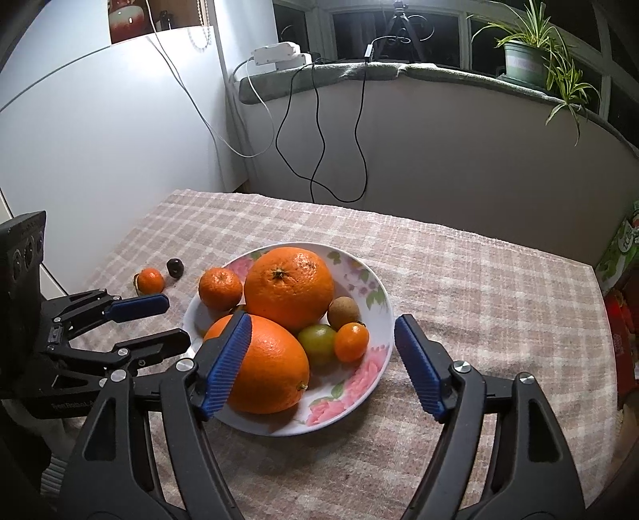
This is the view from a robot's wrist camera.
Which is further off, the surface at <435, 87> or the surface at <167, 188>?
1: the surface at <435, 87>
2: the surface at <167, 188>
2
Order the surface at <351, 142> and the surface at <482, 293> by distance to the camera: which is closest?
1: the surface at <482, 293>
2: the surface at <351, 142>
1
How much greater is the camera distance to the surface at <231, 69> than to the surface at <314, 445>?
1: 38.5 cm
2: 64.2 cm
1
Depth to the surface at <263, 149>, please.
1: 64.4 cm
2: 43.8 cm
1
